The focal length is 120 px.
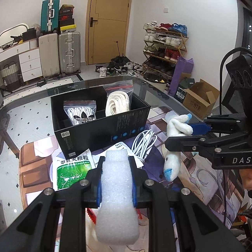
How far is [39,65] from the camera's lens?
1238mm

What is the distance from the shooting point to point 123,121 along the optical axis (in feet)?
0.677

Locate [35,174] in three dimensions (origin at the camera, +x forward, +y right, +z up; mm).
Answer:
(153, -159, -87)

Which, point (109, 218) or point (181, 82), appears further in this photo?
point (181, 82)

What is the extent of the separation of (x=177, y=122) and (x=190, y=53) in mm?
1646

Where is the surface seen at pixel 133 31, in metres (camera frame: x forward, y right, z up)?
(1.861, 0.193, 1.935)

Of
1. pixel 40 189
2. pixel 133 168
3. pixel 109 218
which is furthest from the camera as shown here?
pixel 40 189

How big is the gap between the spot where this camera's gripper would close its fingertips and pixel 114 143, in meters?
0.105

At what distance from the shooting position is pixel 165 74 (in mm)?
1462

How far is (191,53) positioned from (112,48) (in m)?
1.583

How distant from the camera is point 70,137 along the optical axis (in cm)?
16.3

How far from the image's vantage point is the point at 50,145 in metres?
0.205

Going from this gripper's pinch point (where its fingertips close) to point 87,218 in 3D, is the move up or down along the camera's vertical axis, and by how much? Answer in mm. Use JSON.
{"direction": "down", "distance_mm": 92}

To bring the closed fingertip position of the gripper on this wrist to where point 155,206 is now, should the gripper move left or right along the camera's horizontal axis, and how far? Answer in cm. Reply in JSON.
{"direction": "right", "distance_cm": 2.7}

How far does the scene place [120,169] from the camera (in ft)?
0.305

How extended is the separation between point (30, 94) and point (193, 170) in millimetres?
586

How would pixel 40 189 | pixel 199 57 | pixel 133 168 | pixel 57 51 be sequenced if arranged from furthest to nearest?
1. pixel 57 51
2. pixel 199 57
3. pixel 40 189
4. pixel 133 168

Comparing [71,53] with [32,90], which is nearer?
[32,90]

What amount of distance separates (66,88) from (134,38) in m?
2.269

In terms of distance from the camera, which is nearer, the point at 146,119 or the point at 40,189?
the point at 40,189

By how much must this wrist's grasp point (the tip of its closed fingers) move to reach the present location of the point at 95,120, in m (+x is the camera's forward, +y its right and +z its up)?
(0.041, -0.035, 0.045)

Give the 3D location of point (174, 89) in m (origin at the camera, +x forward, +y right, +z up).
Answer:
(1.390, 0.627, 0.464)

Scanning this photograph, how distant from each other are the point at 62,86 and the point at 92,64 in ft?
6.870

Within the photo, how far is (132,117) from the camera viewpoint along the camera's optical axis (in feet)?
0.696

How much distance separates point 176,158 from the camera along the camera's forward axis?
14.5 centimetres

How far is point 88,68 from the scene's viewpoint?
6.304ft

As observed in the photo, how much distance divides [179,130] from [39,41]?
6.324 ft
